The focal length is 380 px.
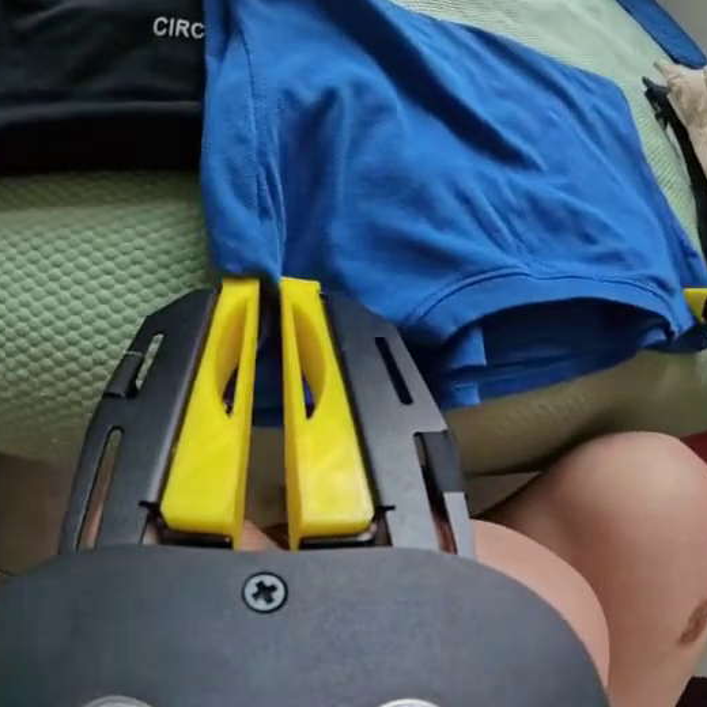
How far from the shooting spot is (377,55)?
211 millimetres

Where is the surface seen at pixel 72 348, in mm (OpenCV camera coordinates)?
(-131, 1, 149)

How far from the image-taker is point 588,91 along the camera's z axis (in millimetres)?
323

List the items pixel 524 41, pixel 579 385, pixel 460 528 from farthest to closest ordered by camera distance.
pixel 524 41 > pixel 579 385 > pixel 460 528

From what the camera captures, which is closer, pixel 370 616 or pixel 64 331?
pixel 370 616

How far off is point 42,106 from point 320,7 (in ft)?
0.624

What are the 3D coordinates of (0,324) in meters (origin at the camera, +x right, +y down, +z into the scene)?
(-0.169, -0.009, 0.133)

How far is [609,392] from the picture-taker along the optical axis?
0.265m

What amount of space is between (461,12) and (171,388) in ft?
1.558

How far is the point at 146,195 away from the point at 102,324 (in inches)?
2.85

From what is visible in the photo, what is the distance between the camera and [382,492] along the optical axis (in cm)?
7.4

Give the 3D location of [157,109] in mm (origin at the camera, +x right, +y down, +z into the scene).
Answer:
(-96, -124, 151)

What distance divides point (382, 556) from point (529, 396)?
21.1 centimetres

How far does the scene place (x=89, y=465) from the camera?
6.3cm

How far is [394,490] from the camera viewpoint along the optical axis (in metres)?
0.074

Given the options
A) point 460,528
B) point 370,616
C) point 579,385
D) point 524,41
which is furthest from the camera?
point 524,41

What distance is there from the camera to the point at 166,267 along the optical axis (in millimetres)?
167

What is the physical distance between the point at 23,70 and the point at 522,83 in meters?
0.384

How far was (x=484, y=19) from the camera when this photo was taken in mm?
326

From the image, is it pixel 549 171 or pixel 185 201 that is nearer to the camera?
pixel 185 201

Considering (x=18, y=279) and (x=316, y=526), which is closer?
(x=316, y=526)

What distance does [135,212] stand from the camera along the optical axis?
6.44 inches

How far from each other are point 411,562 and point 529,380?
19.6 centimetres
